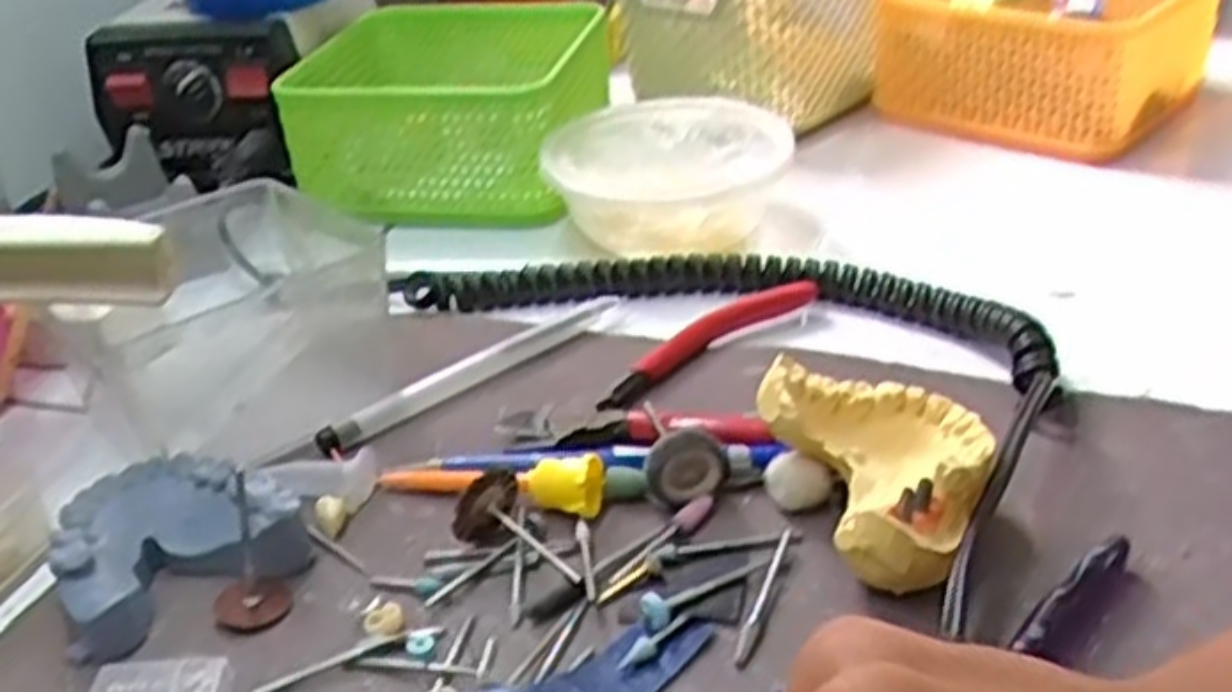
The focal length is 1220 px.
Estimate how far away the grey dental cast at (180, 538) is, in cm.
35.2
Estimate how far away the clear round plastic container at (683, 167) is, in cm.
52.3
